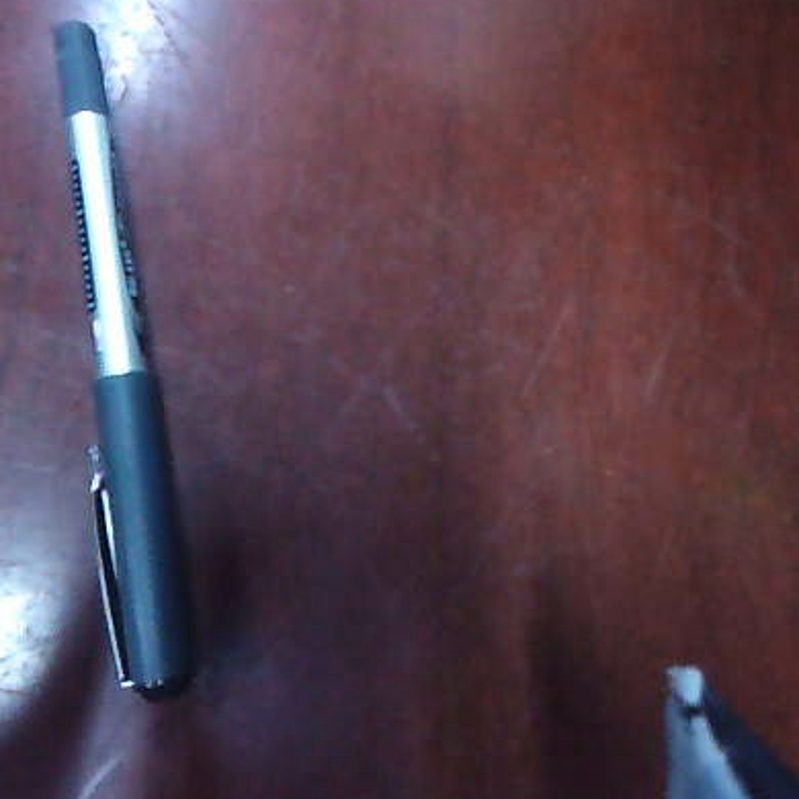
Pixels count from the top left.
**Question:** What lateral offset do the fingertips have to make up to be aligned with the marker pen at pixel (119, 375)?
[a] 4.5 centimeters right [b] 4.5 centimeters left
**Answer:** b

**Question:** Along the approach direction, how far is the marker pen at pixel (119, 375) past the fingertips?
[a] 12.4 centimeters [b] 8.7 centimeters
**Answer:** b

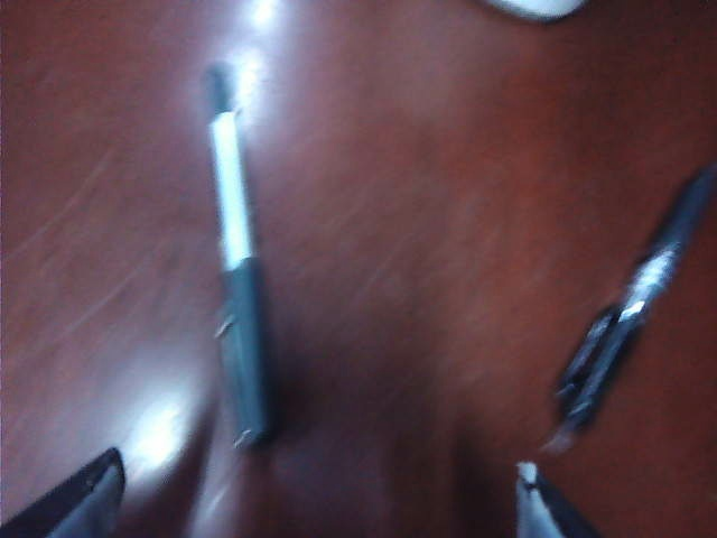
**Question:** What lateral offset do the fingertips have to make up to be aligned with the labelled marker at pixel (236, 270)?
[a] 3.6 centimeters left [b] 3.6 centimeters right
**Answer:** a

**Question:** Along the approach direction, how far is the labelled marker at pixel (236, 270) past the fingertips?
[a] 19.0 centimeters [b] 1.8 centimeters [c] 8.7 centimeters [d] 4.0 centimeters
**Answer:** c

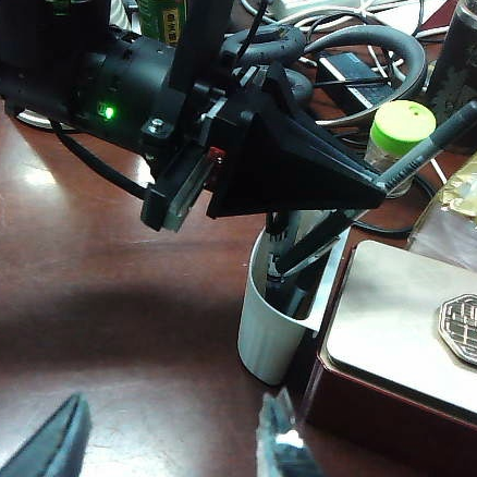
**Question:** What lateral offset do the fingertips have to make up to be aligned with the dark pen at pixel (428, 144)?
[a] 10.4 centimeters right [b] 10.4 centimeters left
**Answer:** a

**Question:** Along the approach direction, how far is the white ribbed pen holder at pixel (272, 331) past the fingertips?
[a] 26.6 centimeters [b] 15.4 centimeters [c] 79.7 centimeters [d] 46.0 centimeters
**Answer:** b

